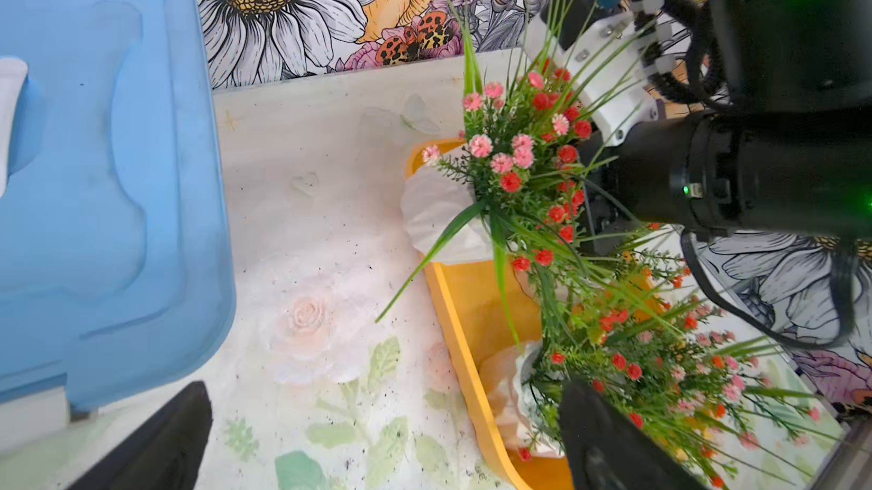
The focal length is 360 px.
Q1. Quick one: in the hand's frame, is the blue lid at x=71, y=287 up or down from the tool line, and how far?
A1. It's 3.2 centimetres down in the gripper's frame.

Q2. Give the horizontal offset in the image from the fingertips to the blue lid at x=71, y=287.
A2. That's 16.5 centimetres to the left.

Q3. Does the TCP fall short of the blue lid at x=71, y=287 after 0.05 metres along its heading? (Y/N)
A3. Y

